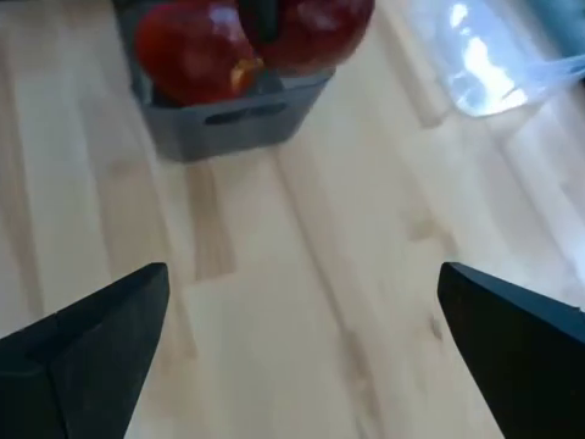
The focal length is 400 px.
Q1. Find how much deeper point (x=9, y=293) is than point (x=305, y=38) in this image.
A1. around 6.9cm

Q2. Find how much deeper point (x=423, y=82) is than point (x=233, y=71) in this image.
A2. around 13.2cm

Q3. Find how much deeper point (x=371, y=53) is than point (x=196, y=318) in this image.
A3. around 11.9cm

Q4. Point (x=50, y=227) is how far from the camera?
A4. around 26.8cm

